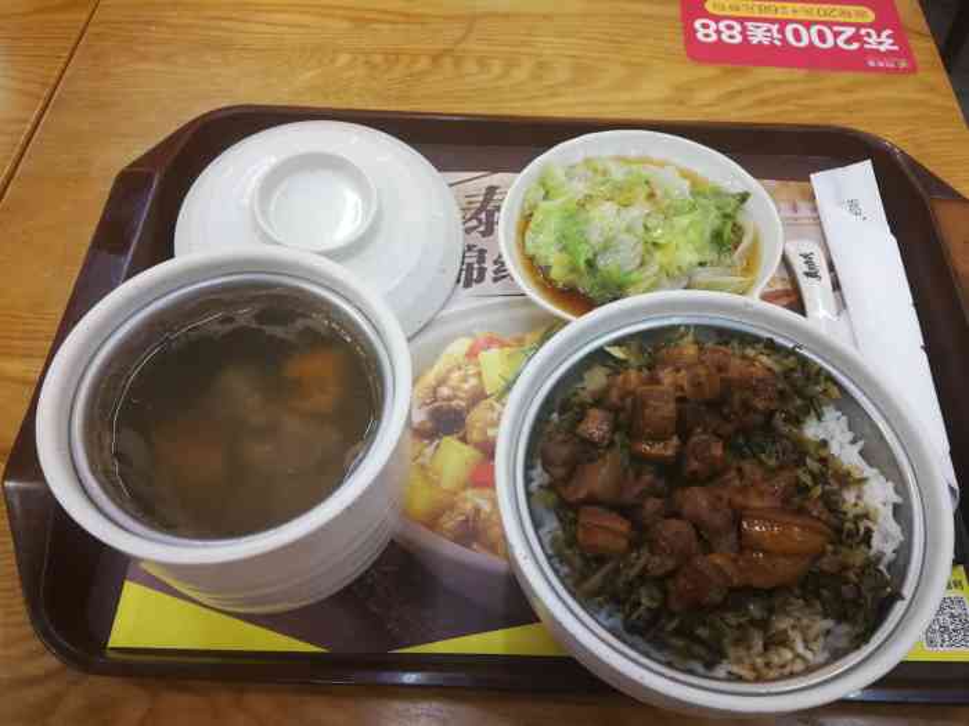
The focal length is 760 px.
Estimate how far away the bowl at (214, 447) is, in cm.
30.5
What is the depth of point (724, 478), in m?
0.270
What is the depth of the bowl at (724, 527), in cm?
30.6
